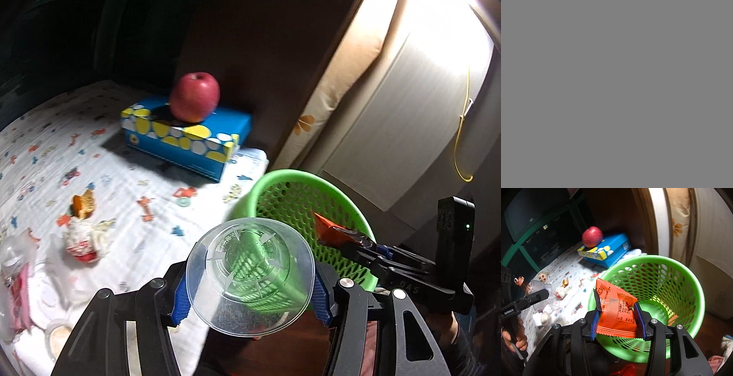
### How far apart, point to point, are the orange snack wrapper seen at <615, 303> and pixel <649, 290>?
approx. 11.0 inches

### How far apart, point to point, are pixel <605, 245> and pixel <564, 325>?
approx. 12.9 inches

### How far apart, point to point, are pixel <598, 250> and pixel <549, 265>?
approx. 27.8 inches

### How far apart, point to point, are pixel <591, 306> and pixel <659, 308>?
approx. 12.4 inches

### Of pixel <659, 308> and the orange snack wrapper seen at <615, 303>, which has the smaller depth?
the orange snack wrapper seen at <615, 303>

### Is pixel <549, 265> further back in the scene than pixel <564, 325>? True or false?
true

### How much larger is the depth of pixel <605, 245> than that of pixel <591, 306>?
approx. 4.3 inches

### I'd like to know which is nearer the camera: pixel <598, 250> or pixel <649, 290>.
pixel <598, 250>

